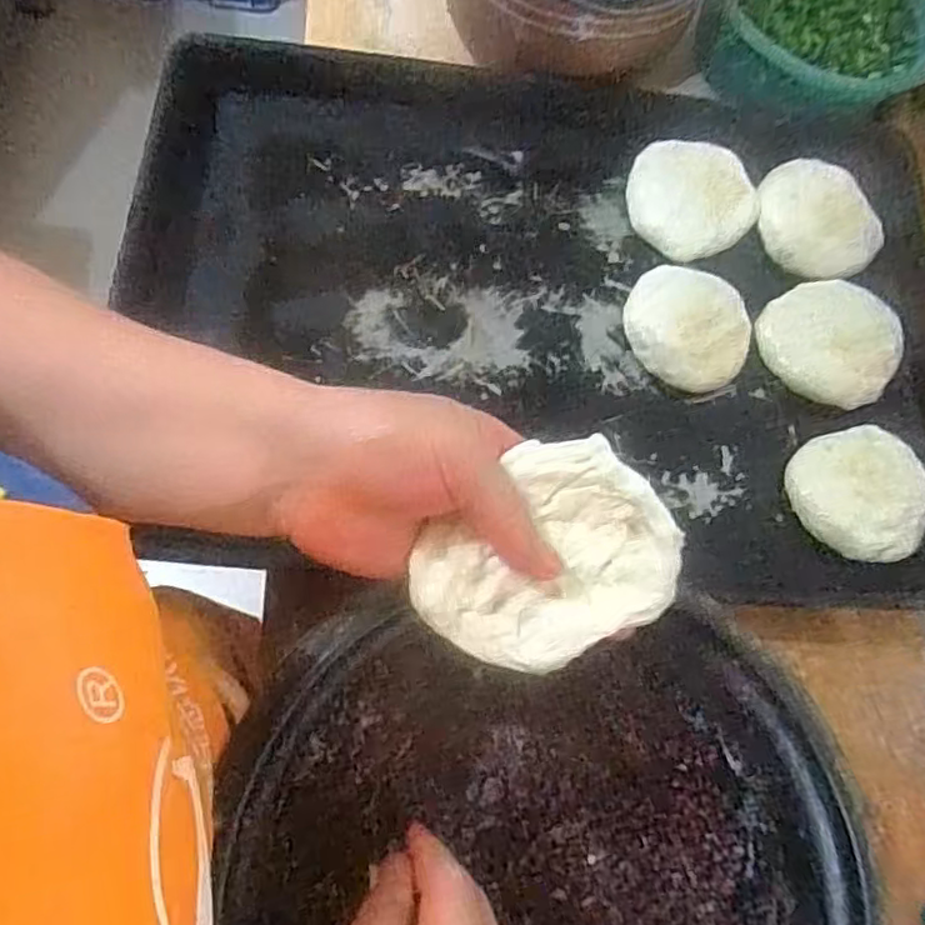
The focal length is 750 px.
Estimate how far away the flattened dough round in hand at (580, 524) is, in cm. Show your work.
Edge pixels: (460, 650), (641, 474)
Physical size ≈ 10.1 cm
Size in the image = √((641 − 460)² + (650 − 474)²) = 252 px
Distance = focal length × physical size / size in the image = 750 × 10.1 / 252 = 30.1 cm
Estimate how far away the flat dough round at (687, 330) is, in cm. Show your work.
Edge pixels: (622, 327), (752, 327)
Physical size ≈ 9.5 cm
Size in the image = 752 − 622 = 130 px
Distance = focal length × physical size / size in the image = 750 × 9.5 / 130 = 54.8 cm
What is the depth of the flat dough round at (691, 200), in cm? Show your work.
Edge pixels: (625, 200), (758, 200)
Physical size ≈ 10.4 cm
Size in the image = 758 − 625 = 133 px
Distance = focal length × physical size / size in the image = 750 × 10.4 / 133 = 58.6 cm
